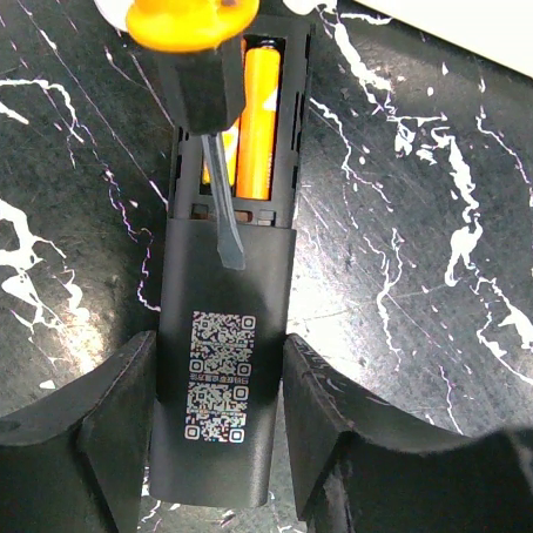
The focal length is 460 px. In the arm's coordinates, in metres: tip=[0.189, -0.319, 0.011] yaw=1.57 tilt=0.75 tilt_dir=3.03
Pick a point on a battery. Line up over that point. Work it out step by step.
Battery: pixel (262, 59)
Going straight down, the gripper lands at: (217, 345)
Error right in the picture ~ 0.011 m
Error up in the picture ~ 0.086 m
Picture right, in the arm's axes = (cos(yaw), sin(yaw)) = (cos(1.57), sin(1.57)) = (0.001, 1.000)
Picture up, in the arm's axes = (-sin(yaw), cos(yaw)) = (-1.000, 0.001)
Move = error right * picture right + error up * picture up = 0.011 * (0.001, 1.000) + 0.086 * (-1.000, 0.001) = (-0.086, 0.011) m
New position = tip + move = (0.189, -0.319) + (-0.086, 0.011) = (0.103, -0.308) m
Length of the move = sqrt((-0.086)**2 + 0.011**2) = 0.087 m
Already lined up (within 0.02 m)? 0.087 >= 0.02, so no
